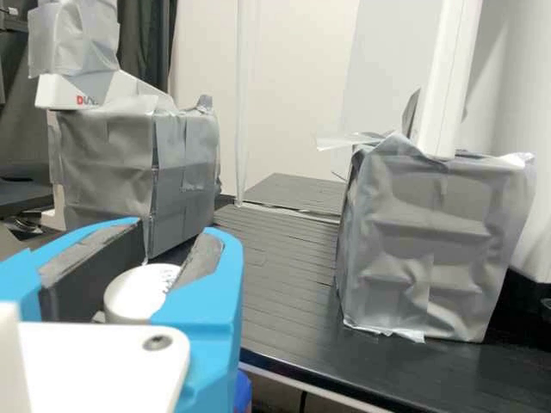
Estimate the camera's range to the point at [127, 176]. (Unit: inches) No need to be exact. 11 in
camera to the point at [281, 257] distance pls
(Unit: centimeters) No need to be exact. 34 cm
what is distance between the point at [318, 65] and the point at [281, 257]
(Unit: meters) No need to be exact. 0.89 m
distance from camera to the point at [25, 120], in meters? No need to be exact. 1.04 m
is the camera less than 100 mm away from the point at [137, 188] Nope
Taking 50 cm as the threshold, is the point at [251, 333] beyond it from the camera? Nope
